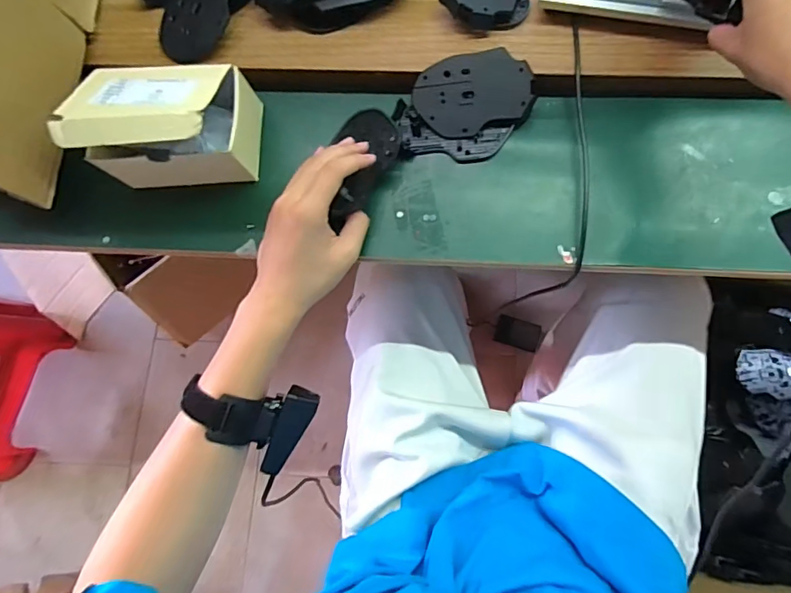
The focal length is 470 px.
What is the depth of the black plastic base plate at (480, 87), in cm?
45.0
